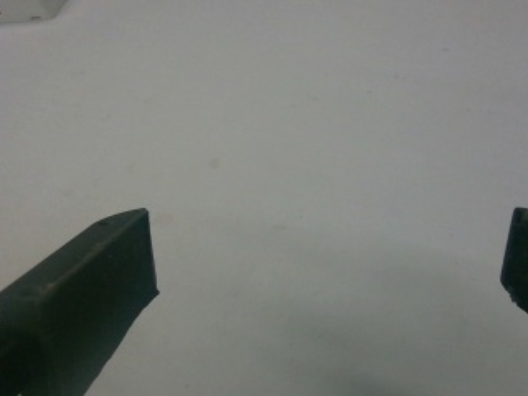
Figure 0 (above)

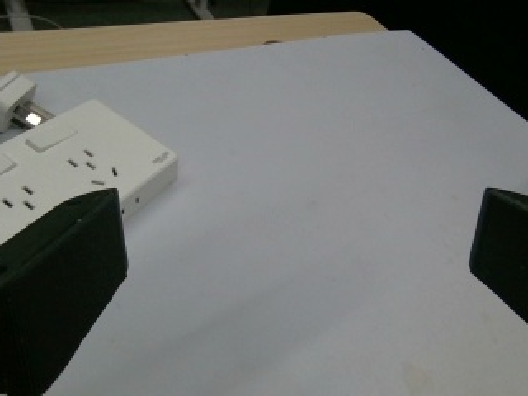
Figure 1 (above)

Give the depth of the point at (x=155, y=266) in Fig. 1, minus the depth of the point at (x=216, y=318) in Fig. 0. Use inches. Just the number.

3.4

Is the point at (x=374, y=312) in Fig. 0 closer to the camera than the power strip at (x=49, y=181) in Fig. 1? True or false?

true

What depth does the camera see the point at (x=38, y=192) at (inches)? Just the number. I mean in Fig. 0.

8.2

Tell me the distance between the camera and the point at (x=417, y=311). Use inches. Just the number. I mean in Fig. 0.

5.4

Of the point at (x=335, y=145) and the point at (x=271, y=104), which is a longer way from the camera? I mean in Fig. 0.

point at (x=271, y=104)

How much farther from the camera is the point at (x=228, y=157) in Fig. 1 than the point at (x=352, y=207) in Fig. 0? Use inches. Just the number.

5.2

